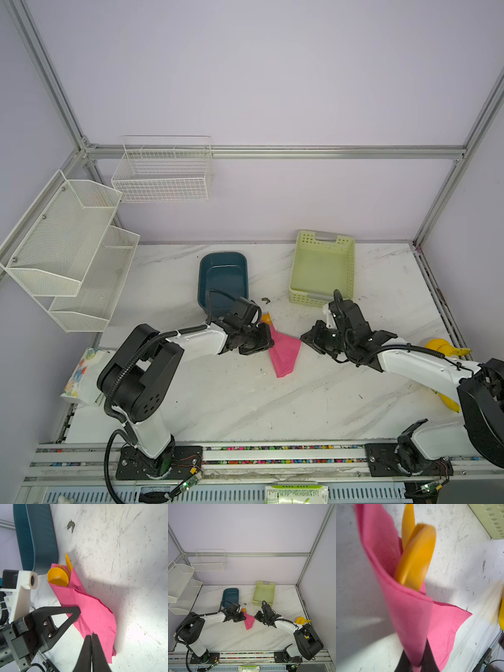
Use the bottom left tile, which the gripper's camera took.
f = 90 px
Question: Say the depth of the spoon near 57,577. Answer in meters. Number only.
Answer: 0.187

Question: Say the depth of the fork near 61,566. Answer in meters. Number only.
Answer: 0.187

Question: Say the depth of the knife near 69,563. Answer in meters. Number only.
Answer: 0.200

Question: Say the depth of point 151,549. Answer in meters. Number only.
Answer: 0.106

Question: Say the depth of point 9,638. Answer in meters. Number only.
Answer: 0.138

